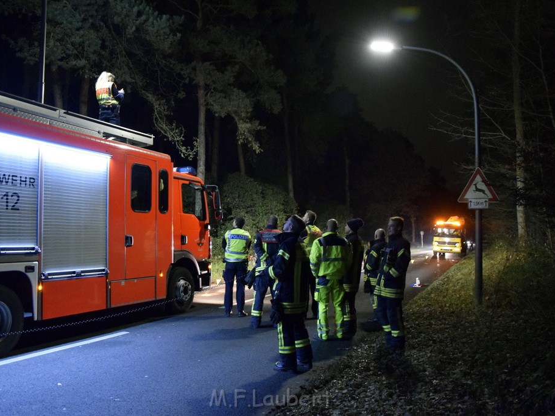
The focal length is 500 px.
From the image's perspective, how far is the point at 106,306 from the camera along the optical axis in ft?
26.1

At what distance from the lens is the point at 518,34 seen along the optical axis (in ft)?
46.4

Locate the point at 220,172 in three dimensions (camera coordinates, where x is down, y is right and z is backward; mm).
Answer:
(-2097, -3402, -29408)

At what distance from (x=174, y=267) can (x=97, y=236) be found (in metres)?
2.31

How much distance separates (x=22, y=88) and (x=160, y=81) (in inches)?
193

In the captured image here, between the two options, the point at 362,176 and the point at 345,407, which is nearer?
the point at 345,407

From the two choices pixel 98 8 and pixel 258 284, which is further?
pixel 98 8

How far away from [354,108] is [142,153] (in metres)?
37.6

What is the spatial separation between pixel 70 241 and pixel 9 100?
218cm

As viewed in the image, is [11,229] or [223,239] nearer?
[11,229]

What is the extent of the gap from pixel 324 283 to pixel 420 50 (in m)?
6.62

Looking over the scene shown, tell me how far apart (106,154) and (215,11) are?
514 inches

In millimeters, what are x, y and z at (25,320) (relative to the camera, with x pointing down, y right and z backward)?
(1959, -4373, -8564)

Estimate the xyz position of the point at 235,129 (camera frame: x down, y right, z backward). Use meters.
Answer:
(-4.33, -2.32, -27.33)

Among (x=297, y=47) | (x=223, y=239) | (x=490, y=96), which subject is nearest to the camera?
(x=223, y=239)

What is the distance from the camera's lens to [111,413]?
467 centimetres

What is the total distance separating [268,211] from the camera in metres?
22.2

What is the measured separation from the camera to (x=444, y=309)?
376 inches

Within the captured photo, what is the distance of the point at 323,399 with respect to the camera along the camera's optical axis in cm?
484

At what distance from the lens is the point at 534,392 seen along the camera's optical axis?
13.4ft

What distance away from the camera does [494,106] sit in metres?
17.2

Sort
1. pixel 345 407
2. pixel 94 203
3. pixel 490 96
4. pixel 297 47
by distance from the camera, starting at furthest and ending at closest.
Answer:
pixel 297 47 > pixel 490 96 > pixel 94 203 > pixel 345 407

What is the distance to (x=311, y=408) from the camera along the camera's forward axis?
4.63m
